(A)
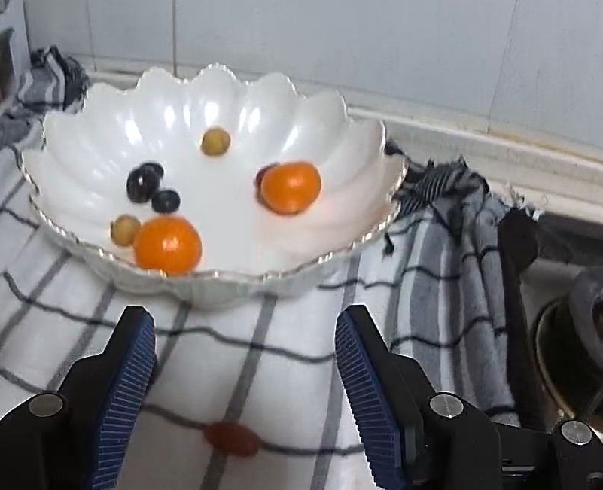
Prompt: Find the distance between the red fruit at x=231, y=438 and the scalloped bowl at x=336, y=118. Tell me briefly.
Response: Just about 0.291 metres.

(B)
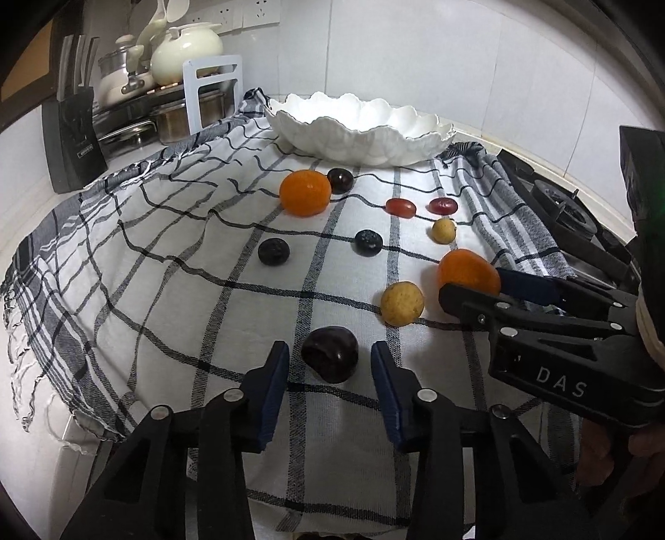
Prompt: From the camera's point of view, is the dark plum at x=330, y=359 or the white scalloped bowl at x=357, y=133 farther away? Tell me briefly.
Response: The white scalloped bowl is deeper.

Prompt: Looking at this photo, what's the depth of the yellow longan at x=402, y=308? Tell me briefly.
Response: It's about 0.139 metres away.

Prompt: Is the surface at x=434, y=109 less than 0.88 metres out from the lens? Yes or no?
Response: Yes

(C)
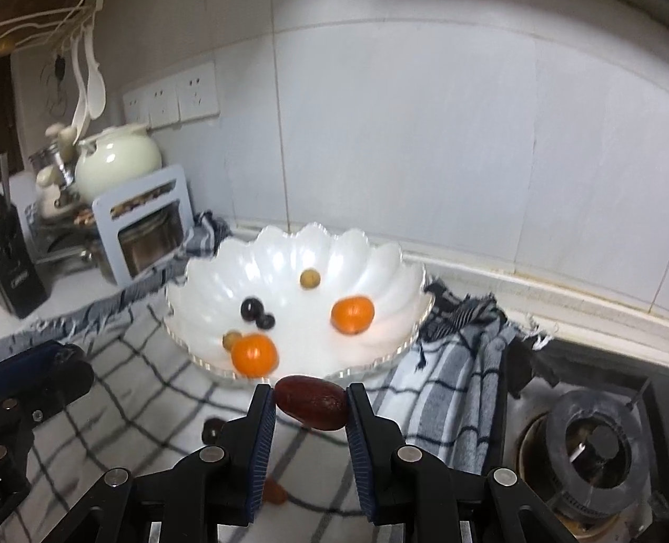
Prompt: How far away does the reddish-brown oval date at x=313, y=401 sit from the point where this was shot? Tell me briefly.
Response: It's about 0.110 metres away.

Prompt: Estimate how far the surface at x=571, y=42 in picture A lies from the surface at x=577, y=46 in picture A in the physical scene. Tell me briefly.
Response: The distance is about 0.009 metres.

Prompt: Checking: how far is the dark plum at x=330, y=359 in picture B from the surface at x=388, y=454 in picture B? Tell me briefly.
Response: roughly 0.056 metres

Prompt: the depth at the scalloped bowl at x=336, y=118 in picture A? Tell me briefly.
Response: That's 0.412 metres.

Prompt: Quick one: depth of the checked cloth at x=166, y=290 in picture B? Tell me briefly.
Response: Maybe 0.151 metres.

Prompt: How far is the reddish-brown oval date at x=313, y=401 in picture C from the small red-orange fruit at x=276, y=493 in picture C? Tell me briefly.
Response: Estimated: 0.144 metres.

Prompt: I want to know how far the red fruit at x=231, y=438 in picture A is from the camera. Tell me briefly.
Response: Maybe 0.231 metres.

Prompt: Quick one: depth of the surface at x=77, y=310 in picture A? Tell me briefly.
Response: Roughly 0.279 metres.

